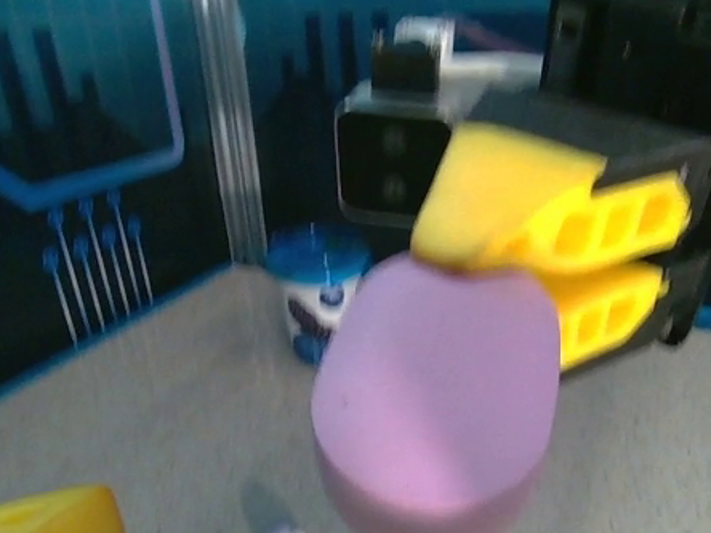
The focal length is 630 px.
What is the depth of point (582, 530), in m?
0.38
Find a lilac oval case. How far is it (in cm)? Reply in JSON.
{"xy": [441, 396], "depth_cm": 10.0}
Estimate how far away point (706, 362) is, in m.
0.56
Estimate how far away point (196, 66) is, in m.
0.75
